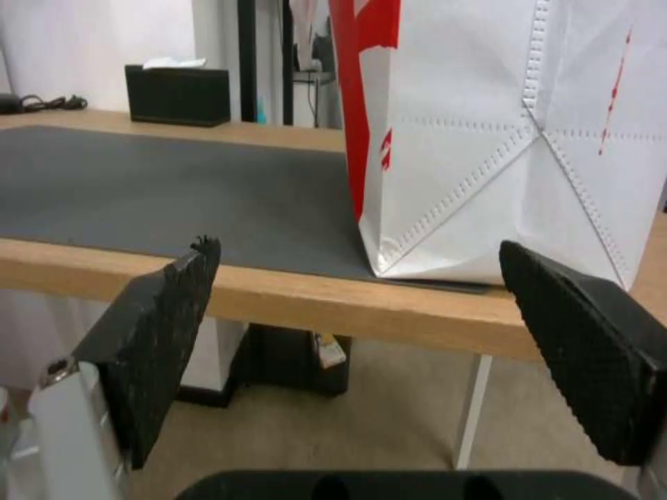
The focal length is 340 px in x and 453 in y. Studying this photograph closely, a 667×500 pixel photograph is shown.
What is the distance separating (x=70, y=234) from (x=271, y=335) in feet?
3.616

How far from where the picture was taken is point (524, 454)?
112.7 cm

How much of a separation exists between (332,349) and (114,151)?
924mm

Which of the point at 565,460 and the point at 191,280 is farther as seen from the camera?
the point at 565,460

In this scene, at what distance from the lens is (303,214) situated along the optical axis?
405 millimetres

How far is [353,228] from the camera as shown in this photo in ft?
1.244

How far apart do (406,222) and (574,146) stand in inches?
5.05

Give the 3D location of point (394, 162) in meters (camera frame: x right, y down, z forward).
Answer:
(0.046, -0.052, 0.267)

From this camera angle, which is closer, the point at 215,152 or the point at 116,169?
the point at 116,169

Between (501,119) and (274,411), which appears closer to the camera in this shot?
(501,119)

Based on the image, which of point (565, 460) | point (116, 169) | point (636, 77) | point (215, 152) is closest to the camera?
point (636, 77)

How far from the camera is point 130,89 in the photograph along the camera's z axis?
78.4cm

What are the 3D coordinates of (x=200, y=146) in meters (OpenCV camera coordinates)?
(-0.258, -0.150, 0.642)

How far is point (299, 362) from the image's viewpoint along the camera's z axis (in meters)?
1.317

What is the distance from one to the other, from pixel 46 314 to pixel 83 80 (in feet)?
2.272

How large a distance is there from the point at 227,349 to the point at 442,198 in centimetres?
112.1

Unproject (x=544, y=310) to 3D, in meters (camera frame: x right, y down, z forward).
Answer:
(0.064, 0.014, 0.103)

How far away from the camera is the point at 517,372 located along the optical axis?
142.5cm

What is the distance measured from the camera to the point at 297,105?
6.087 ft

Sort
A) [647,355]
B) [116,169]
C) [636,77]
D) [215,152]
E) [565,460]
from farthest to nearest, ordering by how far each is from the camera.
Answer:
[565,460] → [215,152] → [116,169] → [636,77] → [647,355]

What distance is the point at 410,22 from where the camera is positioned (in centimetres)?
24.0

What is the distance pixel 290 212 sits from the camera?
40.7 centimetres

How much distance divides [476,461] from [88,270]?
1162 millimetres
